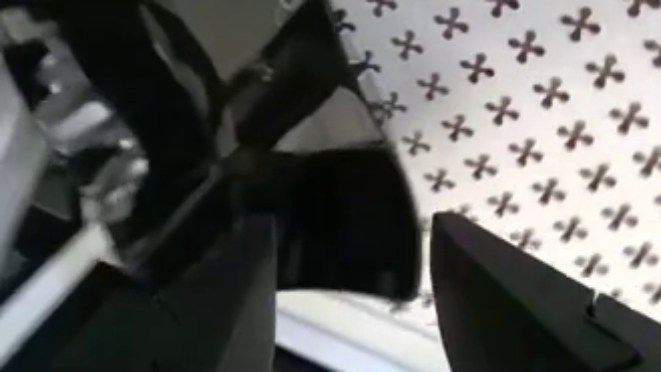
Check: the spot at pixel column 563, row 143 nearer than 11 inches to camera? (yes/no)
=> yes
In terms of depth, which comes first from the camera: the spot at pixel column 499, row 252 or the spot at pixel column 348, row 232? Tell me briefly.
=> Looks like the spot at pixel column 499, row 252.
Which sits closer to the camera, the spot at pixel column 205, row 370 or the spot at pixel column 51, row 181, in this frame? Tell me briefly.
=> The spot at pixel column 205, row 370 is closer to the camera.
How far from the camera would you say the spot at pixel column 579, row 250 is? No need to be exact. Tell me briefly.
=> Close to 6 inches.
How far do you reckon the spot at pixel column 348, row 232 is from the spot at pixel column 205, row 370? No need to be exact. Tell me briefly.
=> ~3 inches
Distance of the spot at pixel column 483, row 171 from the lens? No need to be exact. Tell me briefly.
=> Around 6 inches.
